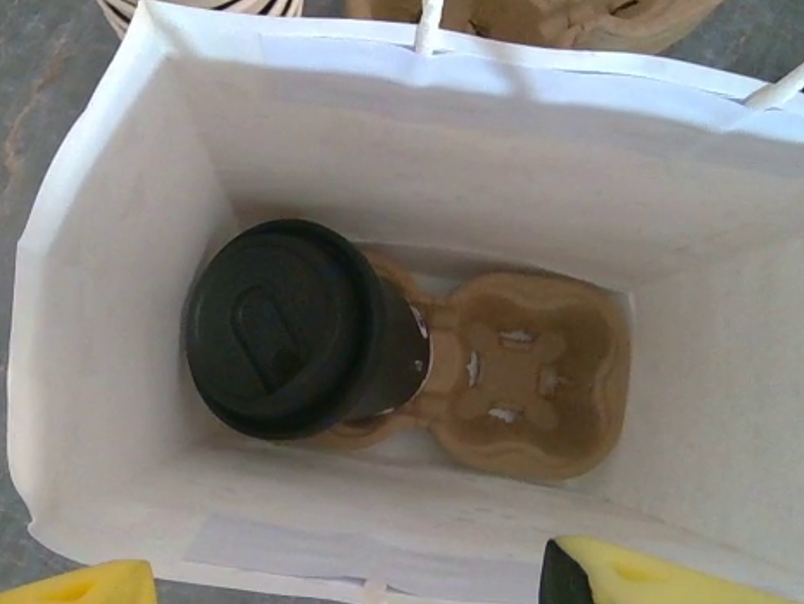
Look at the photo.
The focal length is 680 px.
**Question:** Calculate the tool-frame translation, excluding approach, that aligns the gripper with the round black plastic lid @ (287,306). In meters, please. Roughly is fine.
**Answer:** Left 0.02 meters; down 0.04 meters.

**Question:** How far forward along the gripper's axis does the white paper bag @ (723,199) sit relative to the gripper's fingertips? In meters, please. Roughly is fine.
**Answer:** 0.14 meters.

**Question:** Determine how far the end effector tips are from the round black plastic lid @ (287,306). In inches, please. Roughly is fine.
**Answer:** 7 inches.

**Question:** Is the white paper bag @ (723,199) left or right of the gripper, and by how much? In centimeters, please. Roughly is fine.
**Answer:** Right 12 centimeters.

